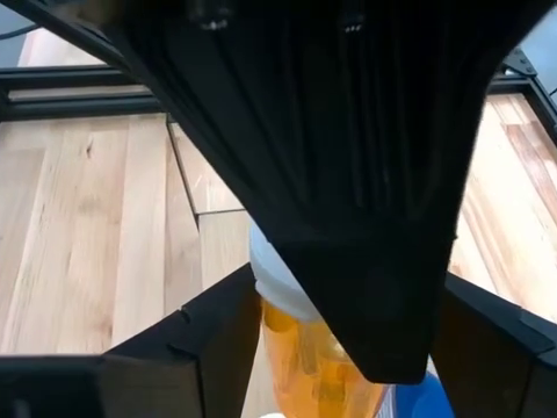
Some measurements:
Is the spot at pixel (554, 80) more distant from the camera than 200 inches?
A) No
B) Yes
A) No
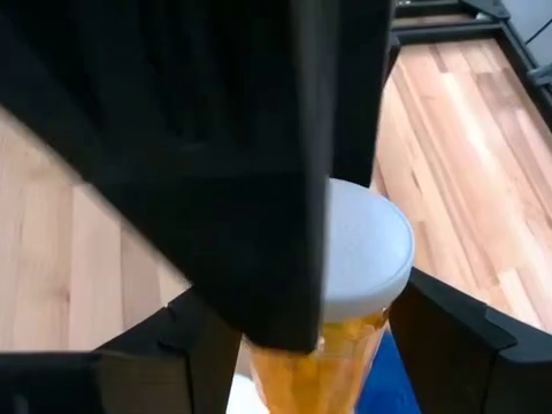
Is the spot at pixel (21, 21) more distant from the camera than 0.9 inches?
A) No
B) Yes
B) Yes
